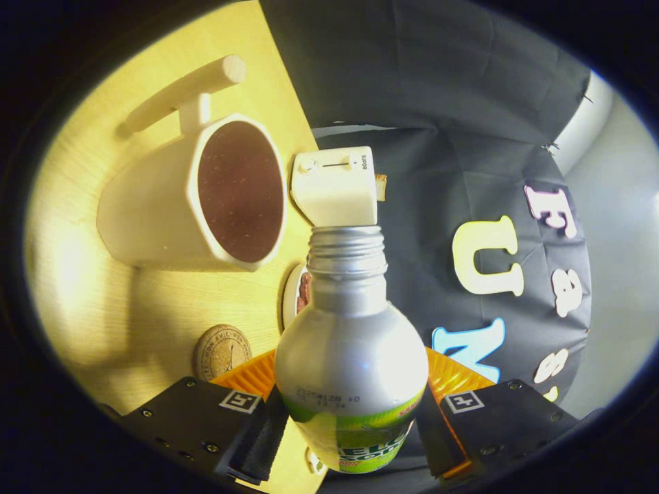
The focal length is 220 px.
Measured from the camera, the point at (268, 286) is 31.5 cm away.
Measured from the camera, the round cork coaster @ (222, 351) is 17.9 cm away.
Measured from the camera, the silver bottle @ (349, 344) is 7.3 cm away.
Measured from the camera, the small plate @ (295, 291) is 33.7 cm away.
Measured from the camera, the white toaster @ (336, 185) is 36.5 cm away.
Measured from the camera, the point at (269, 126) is 36.0 cm away.
